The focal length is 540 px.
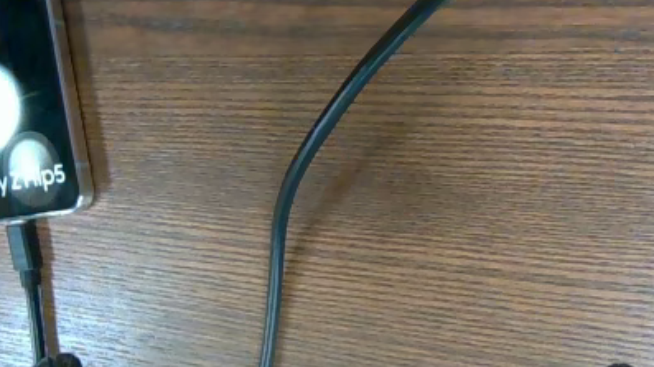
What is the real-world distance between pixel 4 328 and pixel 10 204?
0.06 meters

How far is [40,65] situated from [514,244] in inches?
6.80

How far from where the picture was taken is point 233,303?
18.5cm

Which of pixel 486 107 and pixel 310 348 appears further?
pixel 310 348

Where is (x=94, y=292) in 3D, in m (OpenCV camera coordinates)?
(-0.087, 0.041, 0.203)

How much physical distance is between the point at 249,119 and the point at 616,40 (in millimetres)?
111

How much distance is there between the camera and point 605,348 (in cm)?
14.8

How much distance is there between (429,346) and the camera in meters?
0.16

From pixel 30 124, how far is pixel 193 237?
74 mm

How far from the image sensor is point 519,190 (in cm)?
15.2

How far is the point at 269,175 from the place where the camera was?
176 millimetres

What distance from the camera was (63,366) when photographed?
89mm

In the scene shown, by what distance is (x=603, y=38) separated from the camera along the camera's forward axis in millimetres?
142

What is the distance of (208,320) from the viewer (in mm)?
189

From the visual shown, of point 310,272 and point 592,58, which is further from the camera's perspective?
point 310,272

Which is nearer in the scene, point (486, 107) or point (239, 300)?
point (486, 107)

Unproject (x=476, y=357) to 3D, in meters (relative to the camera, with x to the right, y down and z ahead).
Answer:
(0.046, 0.053, 0.160)

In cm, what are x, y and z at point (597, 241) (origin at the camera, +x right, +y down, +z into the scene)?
(7.6, 1.6, 14.6)

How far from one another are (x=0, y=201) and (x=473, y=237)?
172mm

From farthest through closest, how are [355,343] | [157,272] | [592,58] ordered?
[157,272]
[355,343]
[592,58]

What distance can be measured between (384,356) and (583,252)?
0.07m

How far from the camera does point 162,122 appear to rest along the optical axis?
188mm

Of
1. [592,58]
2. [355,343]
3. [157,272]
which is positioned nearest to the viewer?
[592,58]
